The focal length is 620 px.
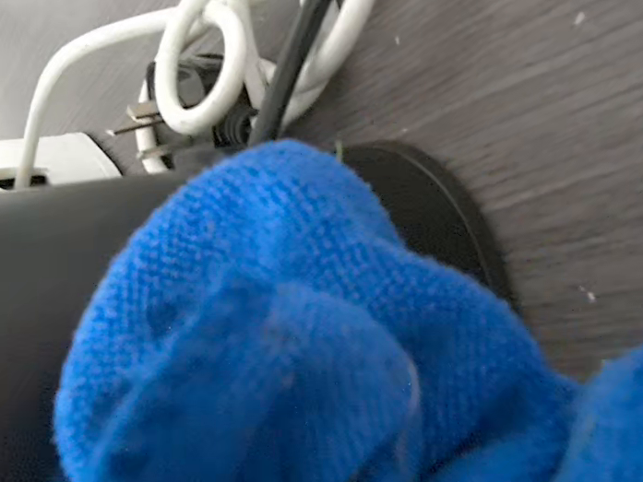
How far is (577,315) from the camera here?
0.14m

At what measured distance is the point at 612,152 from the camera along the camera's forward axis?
0.428 feet

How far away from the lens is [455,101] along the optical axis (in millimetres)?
160

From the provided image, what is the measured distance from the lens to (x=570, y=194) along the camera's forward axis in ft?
0.46

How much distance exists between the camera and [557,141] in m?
0.14

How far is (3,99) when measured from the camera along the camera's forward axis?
0.50m

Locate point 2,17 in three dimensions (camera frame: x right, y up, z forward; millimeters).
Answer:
(-245, 161, 475)

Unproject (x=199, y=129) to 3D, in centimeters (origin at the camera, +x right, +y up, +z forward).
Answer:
(-3.6, 3.1, 18.1)

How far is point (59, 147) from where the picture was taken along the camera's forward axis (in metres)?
0.33

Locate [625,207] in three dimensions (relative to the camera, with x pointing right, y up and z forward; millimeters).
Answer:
(64, 7, 130)

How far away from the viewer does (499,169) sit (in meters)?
0.15

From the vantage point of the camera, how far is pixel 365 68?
18.3 cm
